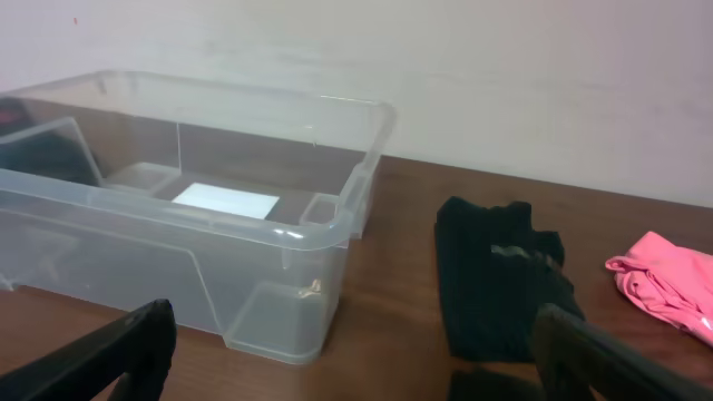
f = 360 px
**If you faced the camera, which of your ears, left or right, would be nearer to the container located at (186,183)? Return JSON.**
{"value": "right"}

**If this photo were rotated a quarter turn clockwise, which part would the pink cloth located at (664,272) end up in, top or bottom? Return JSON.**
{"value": "bottom"}

